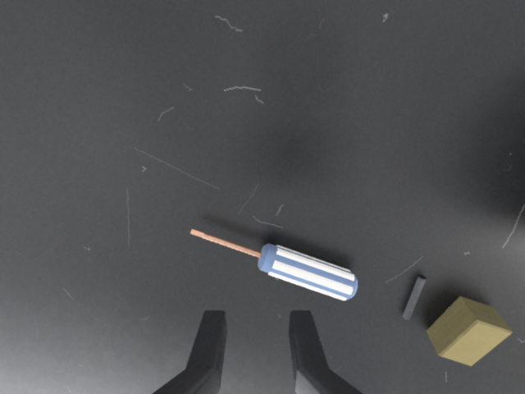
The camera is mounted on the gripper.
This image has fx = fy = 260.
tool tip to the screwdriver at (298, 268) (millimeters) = 85
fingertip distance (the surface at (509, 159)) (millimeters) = 180
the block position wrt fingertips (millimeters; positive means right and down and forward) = +157, +75, +53
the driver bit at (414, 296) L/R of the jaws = right
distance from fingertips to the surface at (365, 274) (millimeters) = 133
